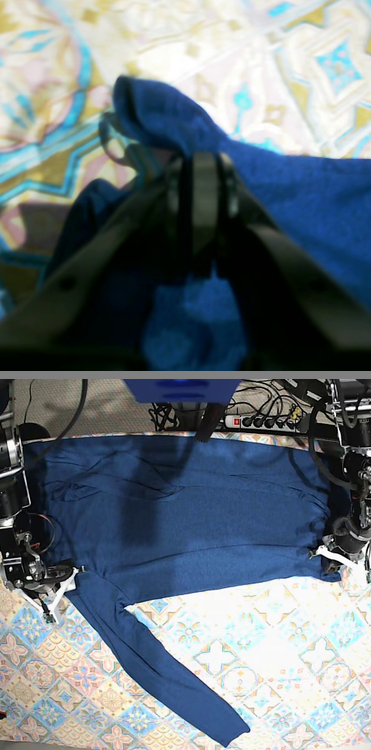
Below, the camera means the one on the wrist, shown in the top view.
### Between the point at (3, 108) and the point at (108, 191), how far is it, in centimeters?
Roughly 5.9 cm

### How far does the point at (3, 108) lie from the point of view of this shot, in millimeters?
Roughly 137 mm

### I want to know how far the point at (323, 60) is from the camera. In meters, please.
Roughly 0.183 m

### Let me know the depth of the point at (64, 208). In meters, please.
Roughly 0.138 m

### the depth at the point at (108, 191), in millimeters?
Roughly 142 mm

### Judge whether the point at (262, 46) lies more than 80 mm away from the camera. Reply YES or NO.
YES

